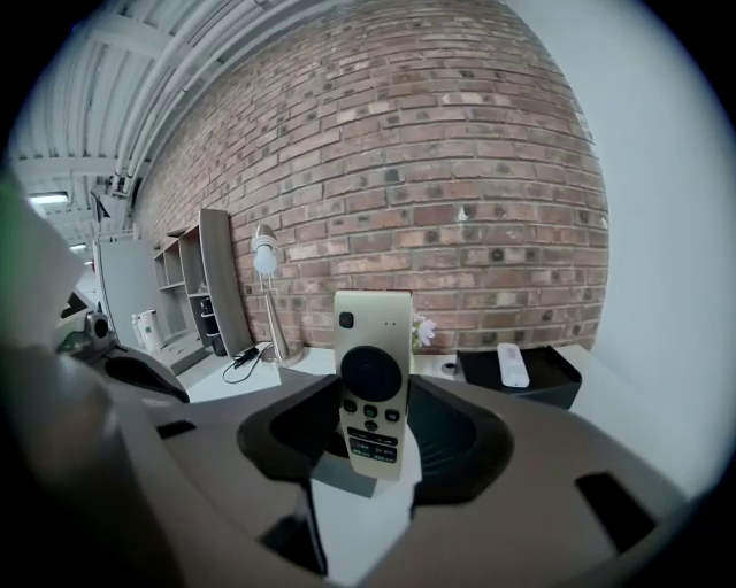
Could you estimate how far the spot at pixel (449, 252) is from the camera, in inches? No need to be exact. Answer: 17 inches
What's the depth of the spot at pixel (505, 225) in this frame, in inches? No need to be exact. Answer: 15 inches
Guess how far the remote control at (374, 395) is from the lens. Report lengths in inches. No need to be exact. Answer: 4 inches
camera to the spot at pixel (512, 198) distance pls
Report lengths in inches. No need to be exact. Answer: 14 inches
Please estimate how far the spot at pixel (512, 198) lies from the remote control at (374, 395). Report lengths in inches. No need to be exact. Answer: 21 inches
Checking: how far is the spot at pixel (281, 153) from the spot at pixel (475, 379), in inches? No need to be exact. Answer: 34 inches
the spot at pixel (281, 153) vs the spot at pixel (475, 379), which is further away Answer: the spot at pixel (281, 153)
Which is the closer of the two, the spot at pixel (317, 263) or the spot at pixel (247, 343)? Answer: the spot at pixel (317, 263)
